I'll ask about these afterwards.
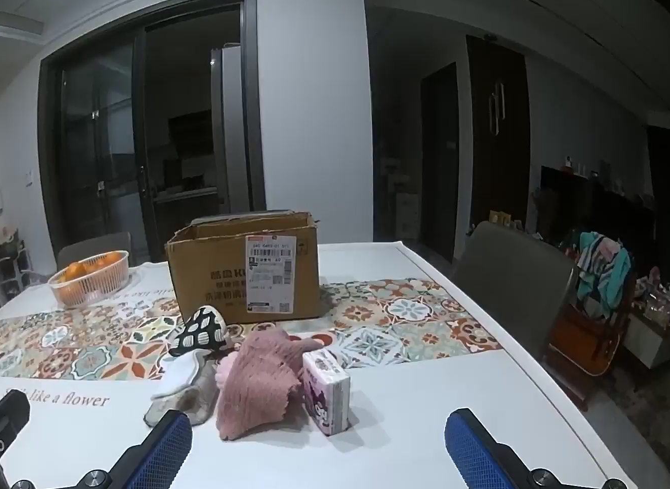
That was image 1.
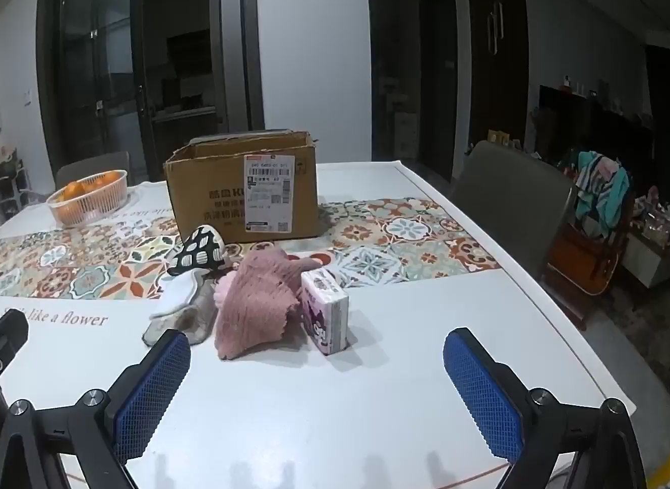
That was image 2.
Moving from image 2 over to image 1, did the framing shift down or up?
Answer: up
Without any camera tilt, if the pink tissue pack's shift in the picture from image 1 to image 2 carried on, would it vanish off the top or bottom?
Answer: top
